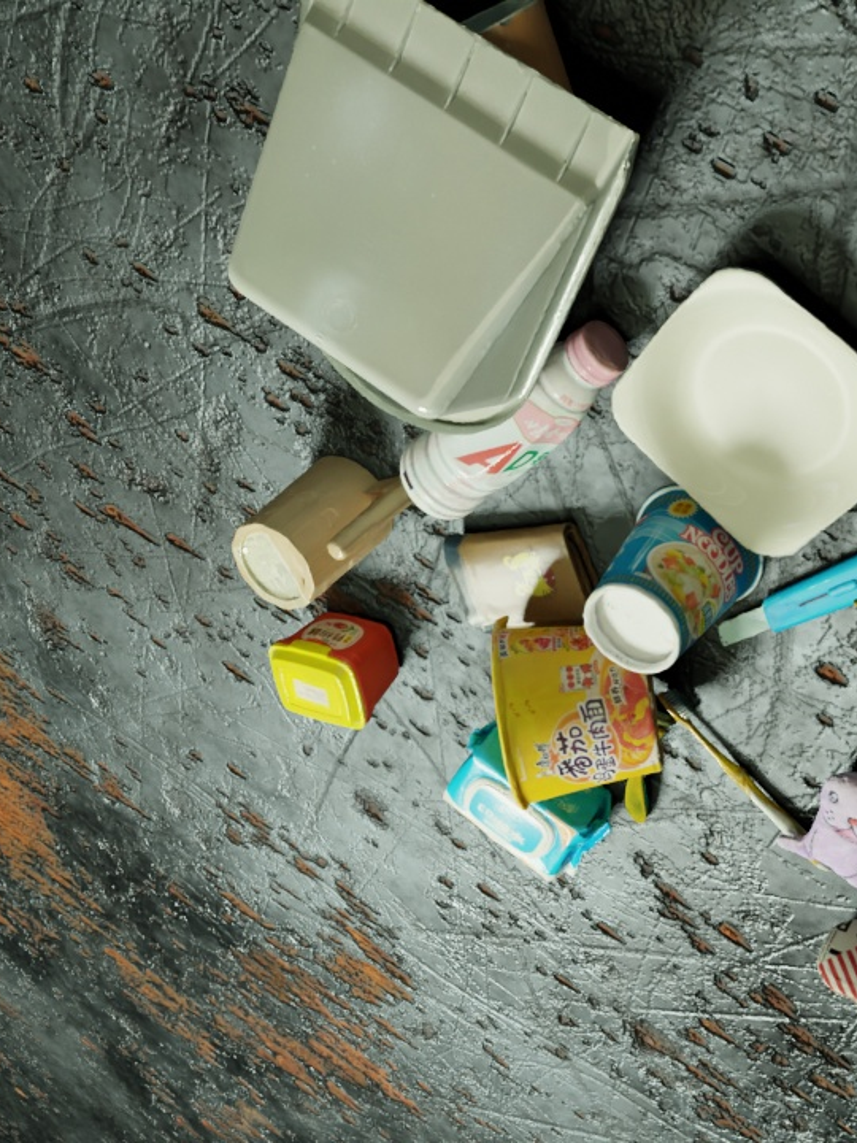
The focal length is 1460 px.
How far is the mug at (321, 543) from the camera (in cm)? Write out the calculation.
Edge pixels: (256, 595), (395, 477)
Physical size ≈ 14.2 cm
Size in the image = sqrt((395 - 256)^2 + (595 - 477)^2) = 182 px
Distance = focal length * physical size / size in the image = 1460 * 14.2 / 182 = 113.9 cm
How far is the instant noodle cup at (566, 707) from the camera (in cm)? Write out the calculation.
Edge pixels: (498, 621), (642, 820)
Physical size ≈ 17.9 cm
Size in the image = sqrt((642 - 498)^2 + (820 - 621)^2) = 246 px
Distance = focal length * physical size / size in the image = 1460 * 17.9 / 246 = 106.2 cm
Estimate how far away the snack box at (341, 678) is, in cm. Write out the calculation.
Edge pixels: (270, 667), (398, 667)
Physical size ≈ 11.0 cm
Size in the image = 398 - 270 = 128 px
Distance = focal length * physical size / size in the image = 1460 * 11.0 / 128 = 125.5 cm
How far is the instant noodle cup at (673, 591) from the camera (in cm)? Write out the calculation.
Edge pixels: (717, 523), (602, 655)
Physical size ≈ 11.8 cm
Size in the image = sqrt((717 - 602)^2 + (655 - 523)^2) = 175 px
Distance = focal length * physical size / size in the image = 1460 * 11.8 / 175 = 98.4 cm
